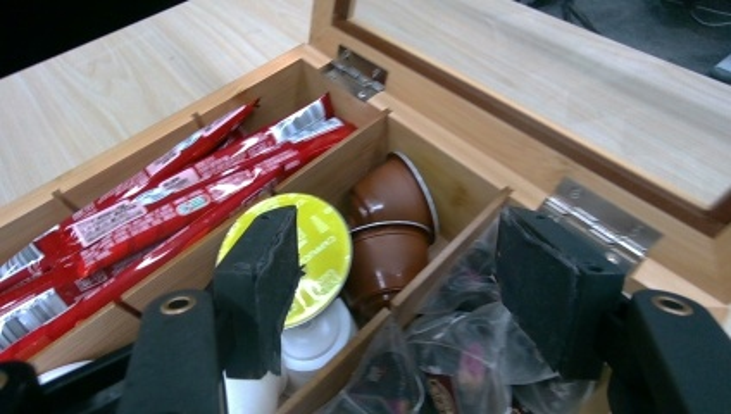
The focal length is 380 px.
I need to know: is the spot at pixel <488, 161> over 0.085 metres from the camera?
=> Yes
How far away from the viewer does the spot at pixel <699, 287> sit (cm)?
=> Approx. 12.9 centimetres
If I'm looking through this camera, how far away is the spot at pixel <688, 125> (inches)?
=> Approx. 10.7 inches
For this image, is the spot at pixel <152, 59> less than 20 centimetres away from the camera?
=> No
